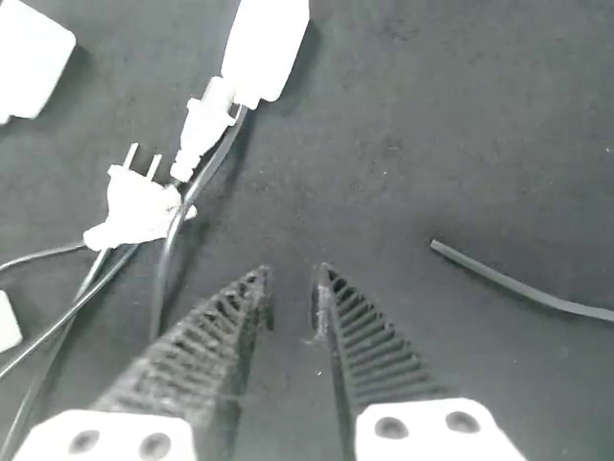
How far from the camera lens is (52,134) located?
0.717 ft

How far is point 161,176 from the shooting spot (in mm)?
215

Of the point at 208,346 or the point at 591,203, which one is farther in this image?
the point at 591,203

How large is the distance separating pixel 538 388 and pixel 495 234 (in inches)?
2.91

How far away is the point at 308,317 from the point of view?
20.8cm

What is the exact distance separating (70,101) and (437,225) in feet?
0.628

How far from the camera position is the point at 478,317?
0.206 meters

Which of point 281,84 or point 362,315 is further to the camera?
point 281,84

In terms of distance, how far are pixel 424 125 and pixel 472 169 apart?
3.1cm

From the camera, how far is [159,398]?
8.3 centimetres

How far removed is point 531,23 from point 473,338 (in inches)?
6.08

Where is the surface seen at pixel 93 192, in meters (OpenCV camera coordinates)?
(-0.102, -0.015, 0.216)

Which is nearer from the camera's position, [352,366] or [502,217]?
[352,366]

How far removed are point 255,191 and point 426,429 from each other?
154 mm

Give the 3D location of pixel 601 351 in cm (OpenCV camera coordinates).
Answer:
(14.0, 6.0, 20.4)

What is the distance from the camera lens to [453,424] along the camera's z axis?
0.255ft

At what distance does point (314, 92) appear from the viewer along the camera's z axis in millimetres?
215

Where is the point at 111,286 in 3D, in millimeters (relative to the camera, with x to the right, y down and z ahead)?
(-92, 30, 213)

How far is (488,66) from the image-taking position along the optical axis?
0.212 meters

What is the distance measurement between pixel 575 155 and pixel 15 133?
10.78 inches

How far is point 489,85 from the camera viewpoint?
211mm
